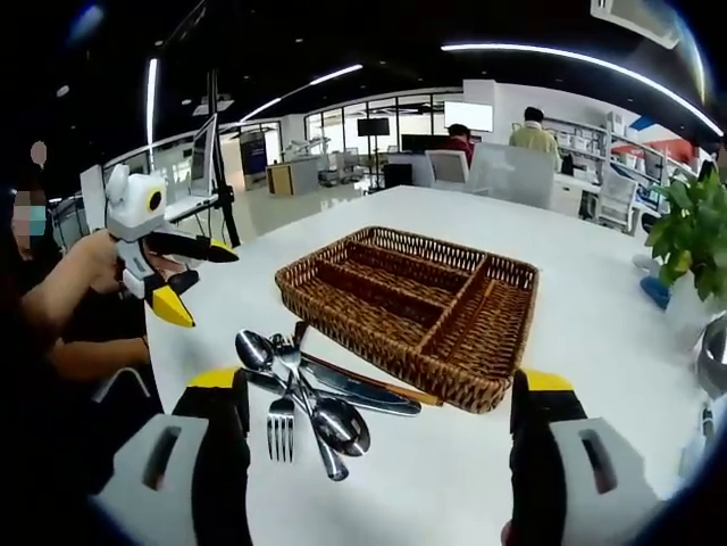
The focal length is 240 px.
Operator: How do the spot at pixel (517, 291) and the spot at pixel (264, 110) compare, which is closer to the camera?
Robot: spot at pixel (517, 291)
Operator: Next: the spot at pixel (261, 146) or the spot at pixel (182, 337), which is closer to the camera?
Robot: spot at pixel (182, 337)
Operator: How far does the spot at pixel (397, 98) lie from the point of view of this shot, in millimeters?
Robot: 4512
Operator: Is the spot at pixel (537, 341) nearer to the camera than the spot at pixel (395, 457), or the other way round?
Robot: spot at pixel (395, 457)
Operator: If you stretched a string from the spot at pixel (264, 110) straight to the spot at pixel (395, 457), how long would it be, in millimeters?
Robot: 6844
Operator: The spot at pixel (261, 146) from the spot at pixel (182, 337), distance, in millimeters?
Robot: 6411
